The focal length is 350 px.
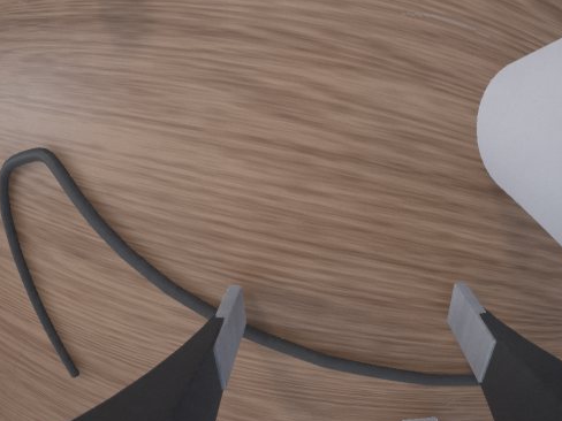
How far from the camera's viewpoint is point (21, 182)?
5.53 inches

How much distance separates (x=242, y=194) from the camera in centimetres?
12.9

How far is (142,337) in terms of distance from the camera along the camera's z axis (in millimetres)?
156

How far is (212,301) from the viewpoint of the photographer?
0.144 meters

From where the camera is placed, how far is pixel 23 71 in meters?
0.124

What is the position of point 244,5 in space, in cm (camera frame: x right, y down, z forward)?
(-1.4, -7.2, 10.8)

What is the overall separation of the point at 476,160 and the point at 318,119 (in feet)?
0.200

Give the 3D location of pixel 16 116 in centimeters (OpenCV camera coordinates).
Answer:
(-12.9, -4.3, 13.1)

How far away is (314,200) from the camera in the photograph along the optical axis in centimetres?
12.6

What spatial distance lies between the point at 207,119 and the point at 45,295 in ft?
0.446

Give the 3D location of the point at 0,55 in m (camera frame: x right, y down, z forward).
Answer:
(-0.143, -0.074, 0.123)

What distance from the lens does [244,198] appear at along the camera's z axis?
0.129 metres

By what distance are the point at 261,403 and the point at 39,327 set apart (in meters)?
0.138

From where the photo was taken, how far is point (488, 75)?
0.104m

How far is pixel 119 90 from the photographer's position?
0.122 meters
